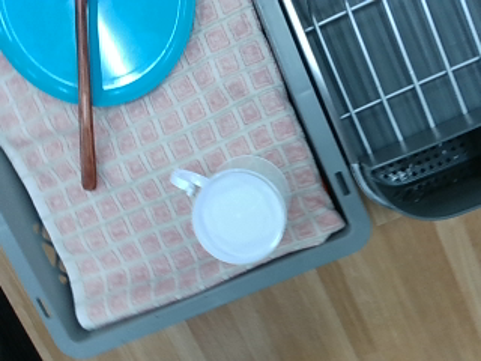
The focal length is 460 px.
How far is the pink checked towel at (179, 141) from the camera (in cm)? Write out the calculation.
Physical span ≈ 24.8 cm
Endpoints: (34, 200), (286, 99)
Span in pixels = √((286 − 34)² + (200 − 99)²) = 271 px
Depth = focal length × physical span / span in pixels = 460 × 24.8 / 271 = 42.1 cm
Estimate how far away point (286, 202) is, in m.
0.364
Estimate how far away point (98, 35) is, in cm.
37.9
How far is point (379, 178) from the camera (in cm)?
43.0
